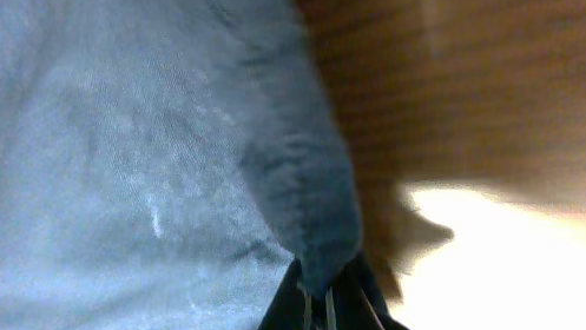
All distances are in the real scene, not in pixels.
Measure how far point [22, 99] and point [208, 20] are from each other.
8.9 centimetres
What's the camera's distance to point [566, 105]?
7.7 centimetres
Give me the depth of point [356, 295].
7.6 centimetres
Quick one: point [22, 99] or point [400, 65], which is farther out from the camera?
Point [22, 99]
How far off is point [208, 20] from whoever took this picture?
10.3 centimetres
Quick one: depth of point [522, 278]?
10.0 centimetres
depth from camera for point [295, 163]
10.6 centimetres
